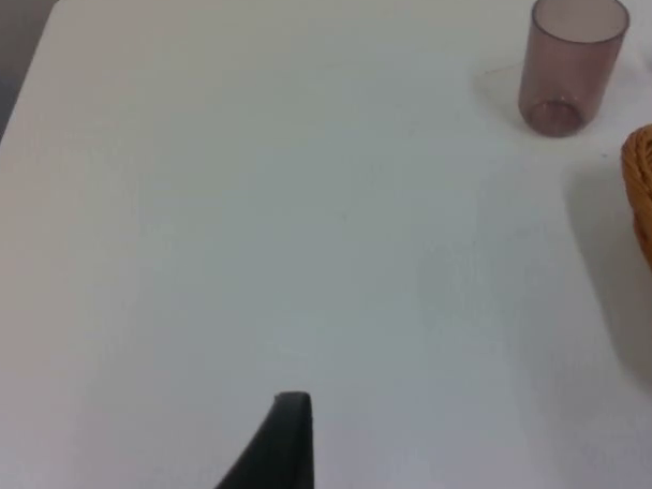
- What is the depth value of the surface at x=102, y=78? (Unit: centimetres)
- 62.5 centimetres
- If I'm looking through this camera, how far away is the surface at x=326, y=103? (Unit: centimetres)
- 58.6 centimetres
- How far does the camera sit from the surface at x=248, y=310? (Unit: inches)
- 18.0 inches
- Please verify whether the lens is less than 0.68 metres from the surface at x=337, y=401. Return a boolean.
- true
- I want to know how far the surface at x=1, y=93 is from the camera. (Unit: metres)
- 0.888 metres
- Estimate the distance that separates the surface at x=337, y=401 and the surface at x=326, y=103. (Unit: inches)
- 11.2 inches
